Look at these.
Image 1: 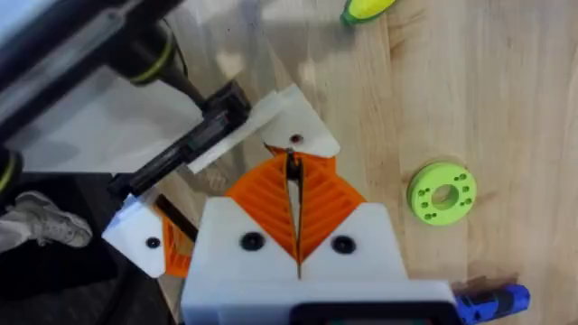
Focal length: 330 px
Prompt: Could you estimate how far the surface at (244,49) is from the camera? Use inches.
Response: Its depth is about 14.6 inches.

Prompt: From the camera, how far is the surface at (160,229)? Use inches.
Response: I'd say 9.5 inches.

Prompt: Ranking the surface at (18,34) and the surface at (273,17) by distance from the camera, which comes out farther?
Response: Looks like the surface at (273,17).

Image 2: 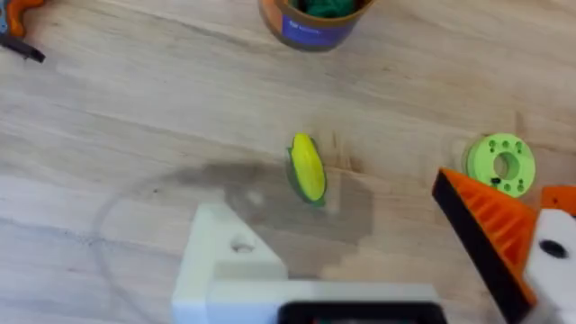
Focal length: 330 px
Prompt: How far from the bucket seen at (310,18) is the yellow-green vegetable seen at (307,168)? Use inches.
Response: Looks like 6.5 inches.

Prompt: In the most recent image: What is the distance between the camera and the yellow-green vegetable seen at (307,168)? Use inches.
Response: Roughly 15.4 inches.

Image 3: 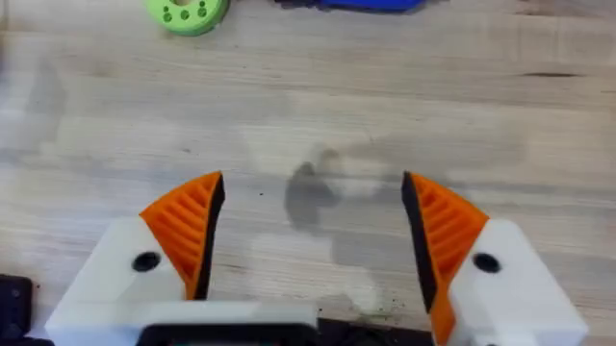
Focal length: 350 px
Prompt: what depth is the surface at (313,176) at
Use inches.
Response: About 15.0 inches from the camera.

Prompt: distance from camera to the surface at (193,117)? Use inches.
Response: It's 15.4 inches away.

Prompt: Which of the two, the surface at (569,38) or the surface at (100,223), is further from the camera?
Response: The surface at (100,223) is the more distant one.

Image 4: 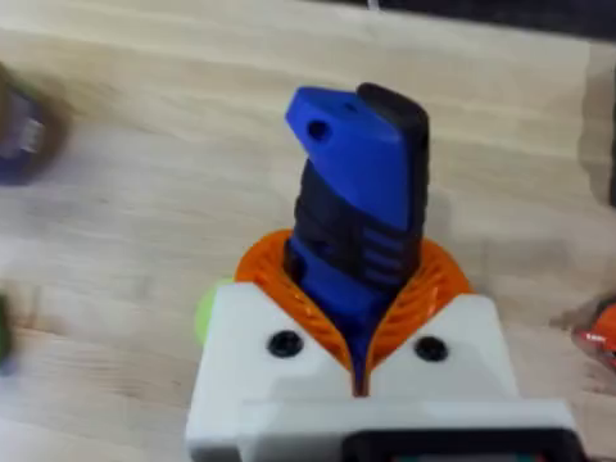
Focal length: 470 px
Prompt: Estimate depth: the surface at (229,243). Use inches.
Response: Somewhere near 19.5 inches.

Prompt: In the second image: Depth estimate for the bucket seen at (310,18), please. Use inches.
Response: I'd estimate 13.3 inches.

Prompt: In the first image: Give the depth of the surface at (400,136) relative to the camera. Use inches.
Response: 16.6 inches or so.

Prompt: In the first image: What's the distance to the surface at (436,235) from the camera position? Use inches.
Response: I'd say 18.9 inches.

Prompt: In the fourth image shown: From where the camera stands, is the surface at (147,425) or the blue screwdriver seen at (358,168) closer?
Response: The blue screwdriver seen at (358,168), by the look of it.

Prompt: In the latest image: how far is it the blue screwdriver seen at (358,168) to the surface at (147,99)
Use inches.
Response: About 17.1 inches apart.

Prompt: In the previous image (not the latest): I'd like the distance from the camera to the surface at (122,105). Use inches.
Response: It's 15.7 inches away.

